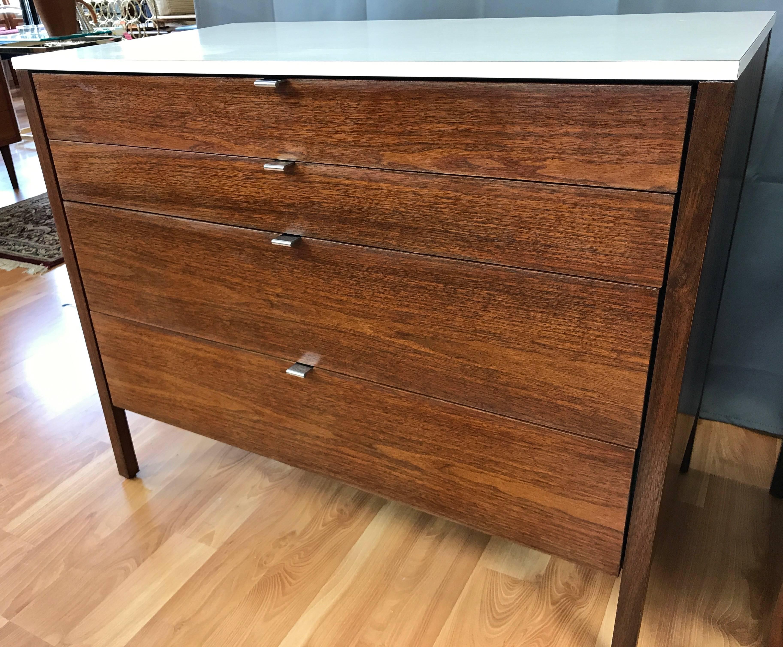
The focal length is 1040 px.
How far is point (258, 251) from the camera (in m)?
1.418
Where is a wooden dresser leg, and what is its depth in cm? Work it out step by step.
Location: (78, 289)
Opposite edges: (22, 73), (128, 477)
Span in the image = sqrt((128 - 22)^2 + (477 - 73)^2) = 418 px
Real span: about 66.8 cm
Distance = focal length * real span / span in the image = 1040 * 66.8 / 418 = 166.2 cm
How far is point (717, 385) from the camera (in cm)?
184.7
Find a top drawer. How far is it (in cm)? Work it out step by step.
Location: (391, 125)
Opposite edges: (44, 106), (683, 139)
Span in the image = sqrt((683 - 44)^2 + (139 - 106)^2) = 640 px
Real span: about 76.2 cm
Distance = focal length * real span / span in the image = 1040 * 76.2 / 640 = 123.8 cm
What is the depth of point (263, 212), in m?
1.384
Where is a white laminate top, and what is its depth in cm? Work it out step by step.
Location: (446, 49)
Opposite edges: (13, 60), (759, 44)
Span in the image = sqrt((759 - 13)^2 + (60 - 44)^2) = 746 px
Real span: about 93.7 cm
Distance = focal length * real span / span in the image = 1040 * 93.7 / 746 = 130.6 cm
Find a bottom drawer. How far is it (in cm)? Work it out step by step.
Location: (382, 442)
Opposite edges: (100, 348), (625, 516)
Span in the image = sqrt((625 - 100)^2 + (516 - 348)^2) = 551 px
Real span: about 77.4 cm
Distance = focal length * real span / span in the image = 1040 * 77.4 / 551 = 146.1 cm
